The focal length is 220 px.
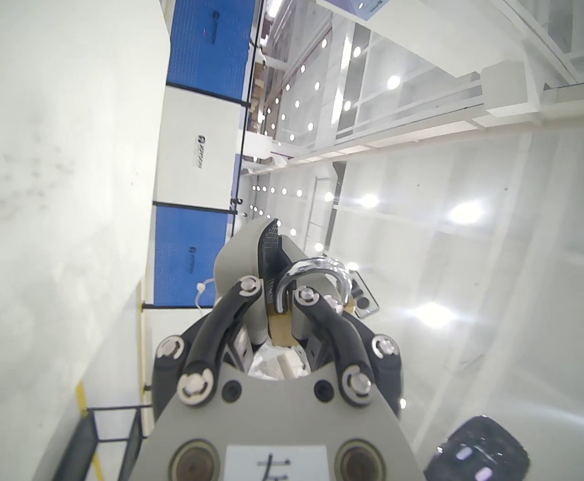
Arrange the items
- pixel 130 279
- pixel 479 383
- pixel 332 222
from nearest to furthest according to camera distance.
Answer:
pixel 130 279
pixel 479 383
pixel 332 222

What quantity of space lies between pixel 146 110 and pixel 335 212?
621.3 cm

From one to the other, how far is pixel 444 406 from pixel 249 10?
732.5 cm

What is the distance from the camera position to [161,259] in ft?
9.78

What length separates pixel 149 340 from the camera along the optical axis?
3.24 metres

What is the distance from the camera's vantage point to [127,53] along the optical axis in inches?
10.72

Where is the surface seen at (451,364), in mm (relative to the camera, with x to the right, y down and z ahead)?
(3325, 2449, 4091)

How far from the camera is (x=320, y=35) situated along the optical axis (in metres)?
5.59

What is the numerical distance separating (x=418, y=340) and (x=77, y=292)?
5.71 meters

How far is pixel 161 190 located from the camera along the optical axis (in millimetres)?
2717

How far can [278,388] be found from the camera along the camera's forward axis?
62 millimetres

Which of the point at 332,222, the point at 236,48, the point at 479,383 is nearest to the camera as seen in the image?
the point at 236,48

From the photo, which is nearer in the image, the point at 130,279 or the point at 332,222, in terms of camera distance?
the point at 130,279

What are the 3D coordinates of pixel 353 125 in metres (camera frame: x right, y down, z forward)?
(1.723, -2.860, 5.315)

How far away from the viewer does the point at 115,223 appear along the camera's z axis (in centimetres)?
34.4

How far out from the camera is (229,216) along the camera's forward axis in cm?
303.4

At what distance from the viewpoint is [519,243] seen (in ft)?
11.15

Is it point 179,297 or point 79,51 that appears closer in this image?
point 79,51

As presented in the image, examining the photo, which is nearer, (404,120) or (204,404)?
(204,404)

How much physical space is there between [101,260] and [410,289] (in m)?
5.42

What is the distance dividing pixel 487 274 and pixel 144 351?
5.93m

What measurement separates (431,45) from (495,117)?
171.6cm

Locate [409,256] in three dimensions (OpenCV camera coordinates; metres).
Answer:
(2.754, 0.344, 4.716)
